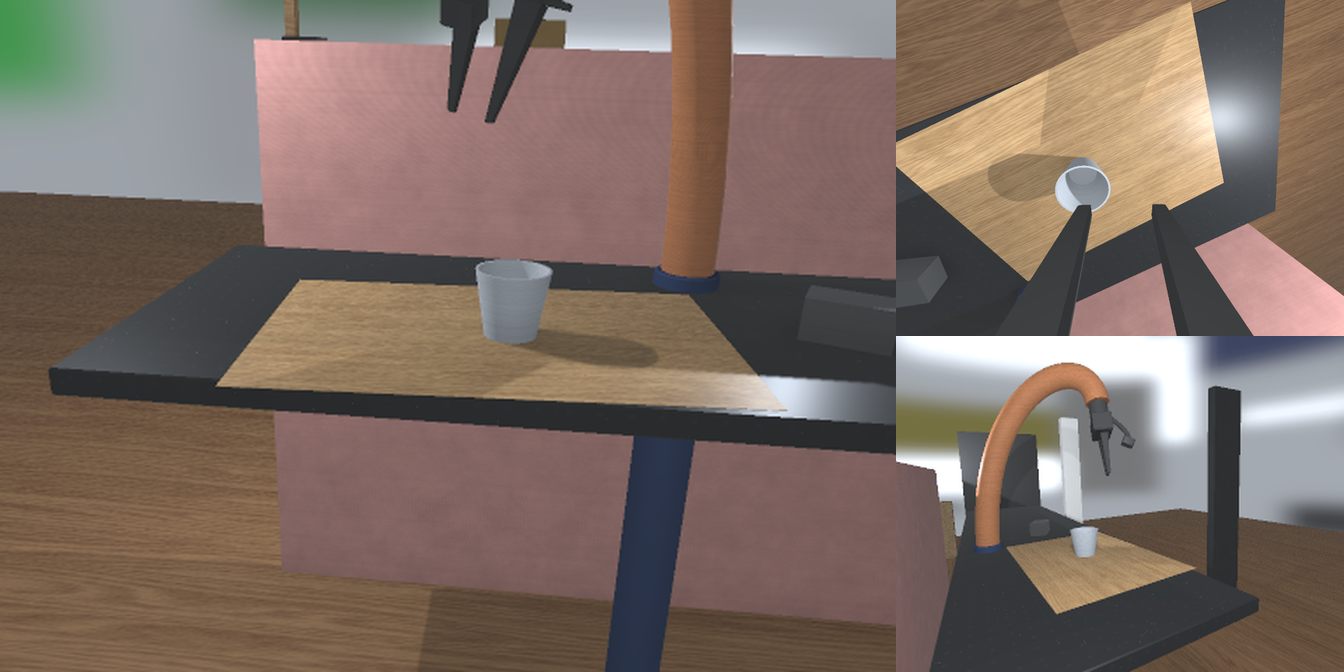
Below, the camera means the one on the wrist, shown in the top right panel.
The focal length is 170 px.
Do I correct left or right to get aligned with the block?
left
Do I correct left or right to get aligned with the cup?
left
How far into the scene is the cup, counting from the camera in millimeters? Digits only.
345
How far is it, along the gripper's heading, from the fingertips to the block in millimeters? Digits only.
103
